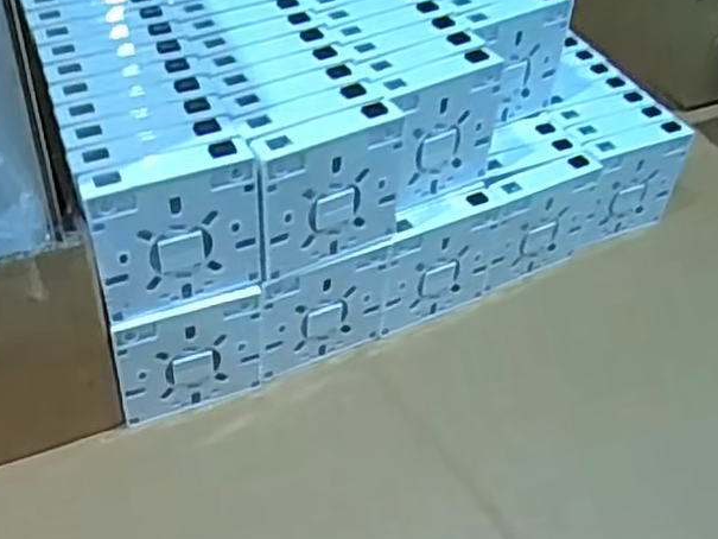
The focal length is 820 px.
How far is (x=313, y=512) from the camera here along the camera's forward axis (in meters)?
0.452

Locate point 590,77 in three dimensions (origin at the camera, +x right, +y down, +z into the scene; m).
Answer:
(0.179, -0.149, 0.649)

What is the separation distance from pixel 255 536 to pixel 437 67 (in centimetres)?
28.5

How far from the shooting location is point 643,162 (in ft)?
1.986

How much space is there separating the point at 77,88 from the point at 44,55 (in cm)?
4.2

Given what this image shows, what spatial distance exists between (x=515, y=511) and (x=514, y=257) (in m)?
0.189

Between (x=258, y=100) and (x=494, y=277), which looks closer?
(x=258, y=100)

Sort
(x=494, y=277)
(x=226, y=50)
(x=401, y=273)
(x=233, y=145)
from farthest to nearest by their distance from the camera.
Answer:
(x=494, y=277)
(x=401, y=273)
(x=226, y=50)
(x=233, y=145)

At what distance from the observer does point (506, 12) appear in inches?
21.10

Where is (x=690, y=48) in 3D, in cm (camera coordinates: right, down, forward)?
(29.9, -20.1, 76.2)

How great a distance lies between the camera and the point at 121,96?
1.427 ft

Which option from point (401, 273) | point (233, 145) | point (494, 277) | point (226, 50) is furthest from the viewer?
point (494, 277)

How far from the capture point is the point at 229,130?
0.419 metres

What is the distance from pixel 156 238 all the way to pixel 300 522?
174mm

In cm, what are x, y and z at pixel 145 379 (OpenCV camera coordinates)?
(-12.3, 6.3, 46.5)

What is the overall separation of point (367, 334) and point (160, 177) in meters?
0.210

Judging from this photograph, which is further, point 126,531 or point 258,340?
point 258,340

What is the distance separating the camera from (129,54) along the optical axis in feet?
1.520

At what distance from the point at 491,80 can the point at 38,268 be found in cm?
28.1

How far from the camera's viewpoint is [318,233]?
46.4 centimetres

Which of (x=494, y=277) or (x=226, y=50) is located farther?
(x=494, y=277)

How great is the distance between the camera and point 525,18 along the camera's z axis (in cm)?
54.2

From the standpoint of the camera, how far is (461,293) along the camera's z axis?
0.575 m
